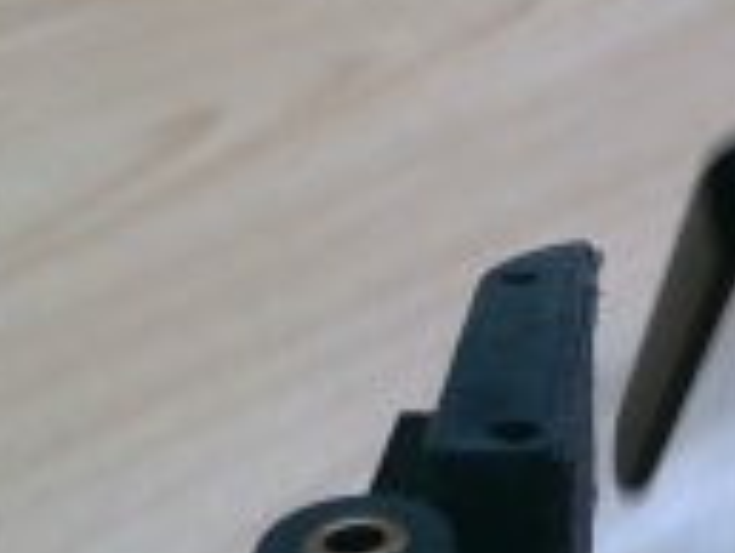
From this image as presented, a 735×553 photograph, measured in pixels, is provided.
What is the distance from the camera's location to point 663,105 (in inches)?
10.55

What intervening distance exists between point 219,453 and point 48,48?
0.12m

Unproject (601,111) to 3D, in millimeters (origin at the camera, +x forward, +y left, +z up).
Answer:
(267, -51, 36)

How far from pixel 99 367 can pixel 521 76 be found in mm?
113

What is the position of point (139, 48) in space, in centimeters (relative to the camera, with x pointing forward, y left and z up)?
(28.8, 4.8, 5.0)

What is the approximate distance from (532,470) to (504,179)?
0.18 metres

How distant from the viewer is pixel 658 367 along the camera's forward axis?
15.9 centimetres

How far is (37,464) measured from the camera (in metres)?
0.21

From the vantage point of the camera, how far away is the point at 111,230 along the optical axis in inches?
9.69

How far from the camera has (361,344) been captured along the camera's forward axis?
222 mm

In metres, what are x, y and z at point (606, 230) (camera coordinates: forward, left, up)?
(0.240, -0.047, 0.009)

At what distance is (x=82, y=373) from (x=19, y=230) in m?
0.04

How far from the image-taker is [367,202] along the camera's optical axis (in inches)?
9.81

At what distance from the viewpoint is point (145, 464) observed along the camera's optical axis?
0.21 meters

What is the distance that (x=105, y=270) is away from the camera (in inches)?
9.40

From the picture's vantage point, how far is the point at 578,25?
290mm
